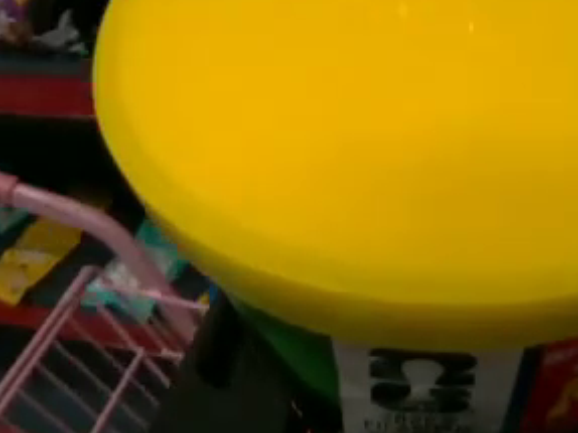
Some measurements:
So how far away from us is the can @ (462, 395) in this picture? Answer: 6 centimetres
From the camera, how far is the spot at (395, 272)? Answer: 5 centimetres
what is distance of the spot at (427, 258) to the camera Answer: 5 centimetres
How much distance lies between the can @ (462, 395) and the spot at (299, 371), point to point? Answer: 2 centimetres
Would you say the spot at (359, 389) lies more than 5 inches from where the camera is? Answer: No
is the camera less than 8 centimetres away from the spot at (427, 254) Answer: Yes
